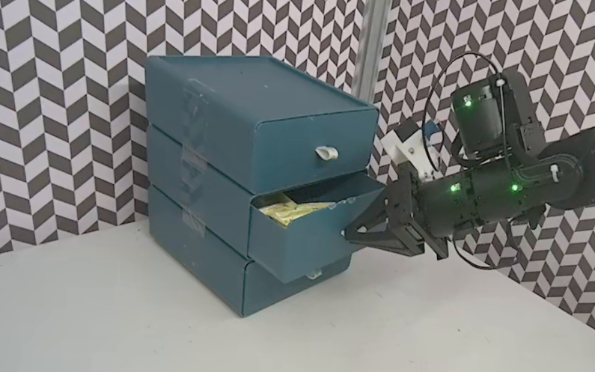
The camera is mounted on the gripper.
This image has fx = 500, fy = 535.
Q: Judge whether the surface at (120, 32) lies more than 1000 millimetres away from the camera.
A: No
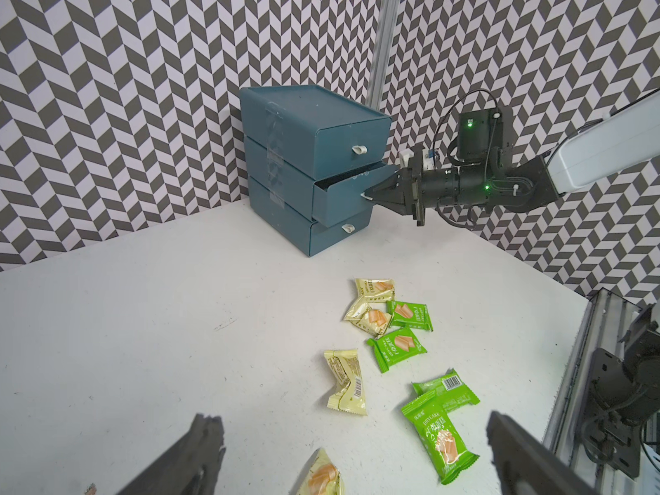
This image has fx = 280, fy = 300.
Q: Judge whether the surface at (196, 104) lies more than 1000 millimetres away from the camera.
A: No
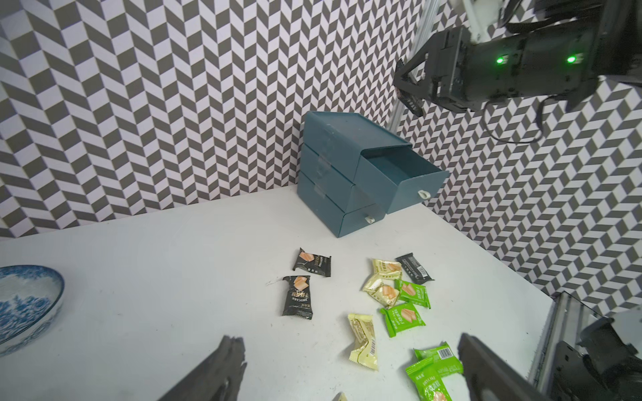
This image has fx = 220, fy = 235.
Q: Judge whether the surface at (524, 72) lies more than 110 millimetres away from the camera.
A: Yes
